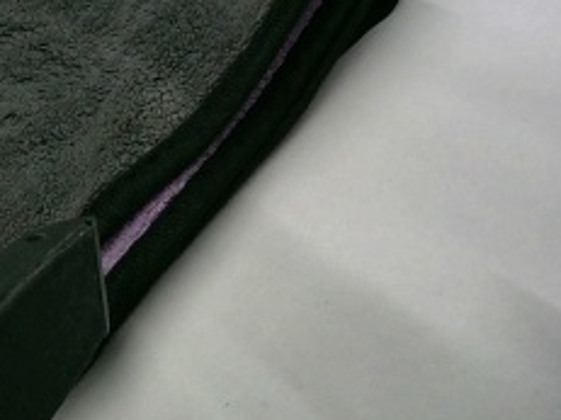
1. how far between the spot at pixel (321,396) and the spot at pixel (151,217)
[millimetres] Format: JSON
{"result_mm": 62}
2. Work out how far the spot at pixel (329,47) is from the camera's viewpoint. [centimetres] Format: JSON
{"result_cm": 16.7}
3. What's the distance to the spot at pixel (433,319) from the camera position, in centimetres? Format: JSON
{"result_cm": 12.1}
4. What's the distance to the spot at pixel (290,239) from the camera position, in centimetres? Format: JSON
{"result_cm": 14.2}
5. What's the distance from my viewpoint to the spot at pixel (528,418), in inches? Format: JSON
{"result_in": 4.1}
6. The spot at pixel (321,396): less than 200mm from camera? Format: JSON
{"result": true}
